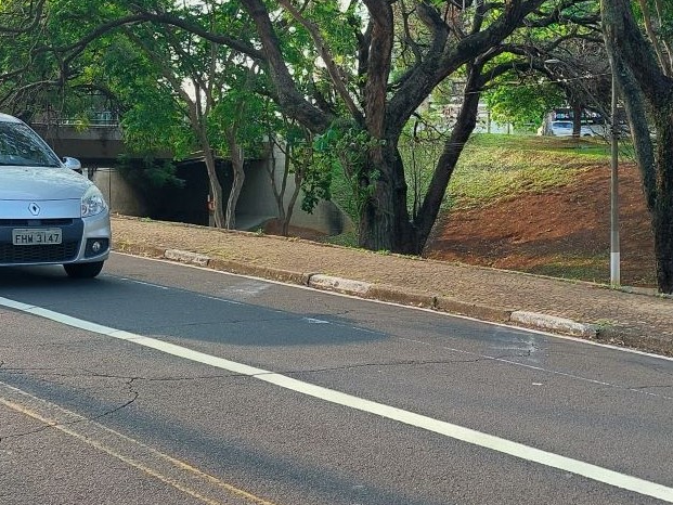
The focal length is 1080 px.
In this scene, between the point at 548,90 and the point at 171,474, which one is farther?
the point at 548,90

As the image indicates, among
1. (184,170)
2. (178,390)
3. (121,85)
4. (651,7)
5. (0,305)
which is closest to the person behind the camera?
(178,390)

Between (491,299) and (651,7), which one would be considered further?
(651,7)

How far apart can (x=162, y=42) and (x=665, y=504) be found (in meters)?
23.4

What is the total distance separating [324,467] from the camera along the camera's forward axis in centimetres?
498

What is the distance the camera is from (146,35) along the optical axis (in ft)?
83.4

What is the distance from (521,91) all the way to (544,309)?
1222cm

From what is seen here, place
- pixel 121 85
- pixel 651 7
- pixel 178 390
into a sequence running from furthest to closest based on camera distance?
pixel 121 85 → pixel 651 7 → pixel 178 390

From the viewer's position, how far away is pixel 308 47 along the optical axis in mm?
25382

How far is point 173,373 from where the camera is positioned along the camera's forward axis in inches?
264

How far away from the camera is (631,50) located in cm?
1357

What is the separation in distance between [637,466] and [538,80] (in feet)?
53.7

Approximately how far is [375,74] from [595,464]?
13084 millimetres

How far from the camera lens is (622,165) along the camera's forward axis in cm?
3167

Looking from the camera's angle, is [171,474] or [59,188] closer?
[171,474]

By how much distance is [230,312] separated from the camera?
9.29 m

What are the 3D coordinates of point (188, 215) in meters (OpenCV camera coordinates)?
(-5.75, -1.45, 41.79)

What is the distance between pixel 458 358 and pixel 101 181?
3381 centimetres

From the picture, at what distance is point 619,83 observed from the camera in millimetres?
14713

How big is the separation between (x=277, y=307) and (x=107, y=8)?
579 inches

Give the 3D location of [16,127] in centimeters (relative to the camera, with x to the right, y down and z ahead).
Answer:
(-345, -135, 1160)

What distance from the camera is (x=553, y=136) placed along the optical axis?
40.1m

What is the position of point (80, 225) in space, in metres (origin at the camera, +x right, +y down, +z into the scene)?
(-2.41, -0.25, 10.16)
